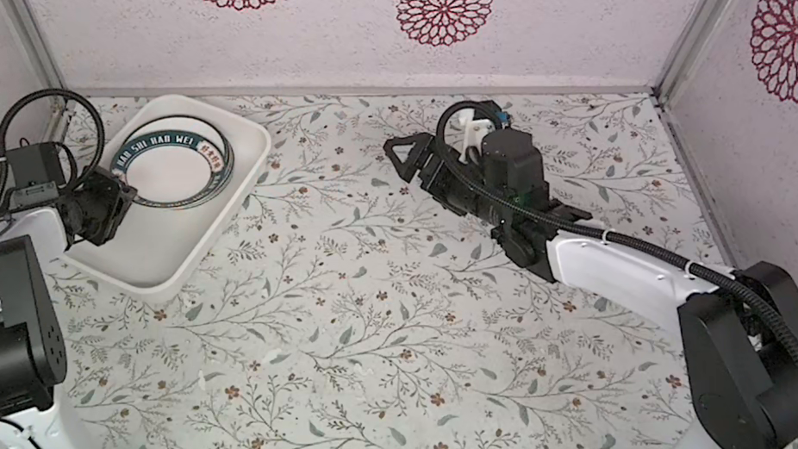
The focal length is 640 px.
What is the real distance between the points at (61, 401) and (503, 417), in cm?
56.8
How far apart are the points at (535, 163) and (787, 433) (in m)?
0.32
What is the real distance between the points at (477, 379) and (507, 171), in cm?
34.4
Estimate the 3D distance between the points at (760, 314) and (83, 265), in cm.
81.3
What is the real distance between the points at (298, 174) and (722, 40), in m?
0.79
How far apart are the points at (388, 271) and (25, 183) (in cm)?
52.9
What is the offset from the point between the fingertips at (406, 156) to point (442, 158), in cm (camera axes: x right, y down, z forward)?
3.3, 0.2, -10.6
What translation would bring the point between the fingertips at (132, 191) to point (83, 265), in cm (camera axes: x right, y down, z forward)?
-4.7, 10.1, -7.5
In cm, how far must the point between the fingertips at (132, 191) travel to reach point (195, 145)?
14.1
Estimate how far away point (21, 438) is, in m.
0.54
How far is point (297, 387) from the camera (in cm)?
88.3
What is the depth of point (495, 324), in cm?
94.3
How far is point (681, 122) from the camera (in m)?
1.27
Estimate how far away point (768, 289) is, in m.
0.49
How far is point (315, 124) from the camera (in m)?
1.20
